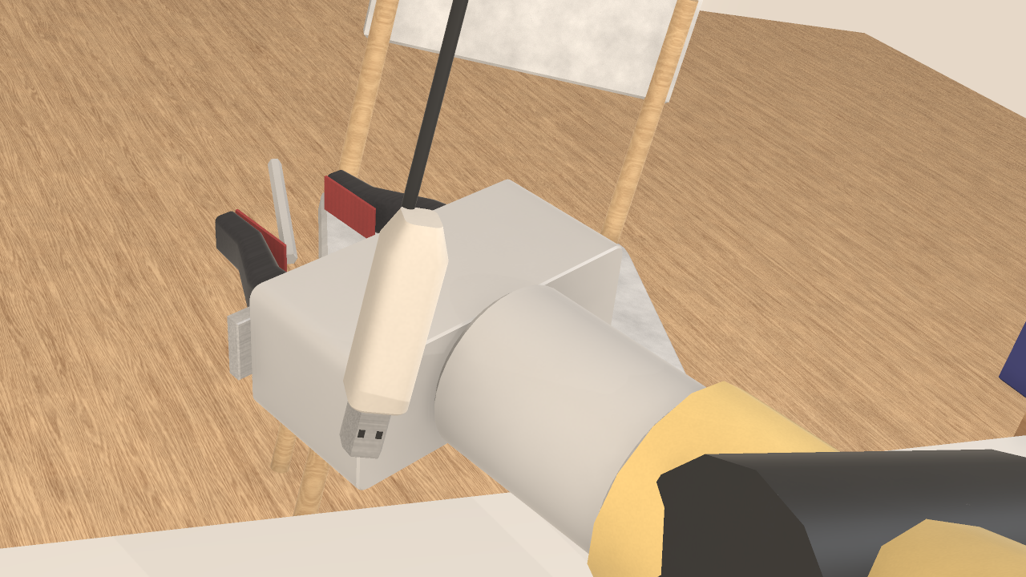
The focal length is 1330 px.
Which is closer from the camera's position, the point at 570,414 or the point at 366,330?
the point at 366,330

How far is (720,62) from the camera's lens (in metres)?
5.02

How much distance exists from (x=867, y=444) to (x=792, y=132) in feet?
6.70

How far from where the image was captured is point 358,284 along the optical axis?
0.42m

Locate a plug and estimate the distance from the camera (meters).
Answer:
(392, 327), 0.244 meters

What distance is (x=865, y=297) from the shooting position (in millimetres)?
3253

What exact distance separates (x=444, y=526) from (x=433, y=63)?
3.40 metres

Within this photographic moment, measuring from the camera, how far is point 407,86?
3766mm

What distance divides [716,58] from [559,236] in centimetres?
474.7

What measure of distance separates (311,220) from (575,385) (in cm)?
245.1

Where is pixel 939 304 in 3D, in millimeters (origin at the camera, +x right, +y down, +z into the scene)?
(1076, 39, 3352)

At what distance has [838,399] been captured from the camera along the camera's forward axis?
2.71 meters

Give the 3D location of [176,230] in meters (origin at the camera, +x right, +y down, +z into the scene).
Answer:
(-0.655, -0.113, 2.588)

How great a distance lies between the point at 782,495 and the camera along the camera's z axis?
315mm

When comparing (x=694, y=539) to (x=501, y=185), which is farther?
(x=501, y=185)

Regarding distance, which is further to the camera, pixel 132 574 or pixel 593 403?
pixel 132 574

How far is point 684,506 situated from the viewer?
1.142 feet

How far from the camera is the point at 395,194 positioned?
50.1 cm
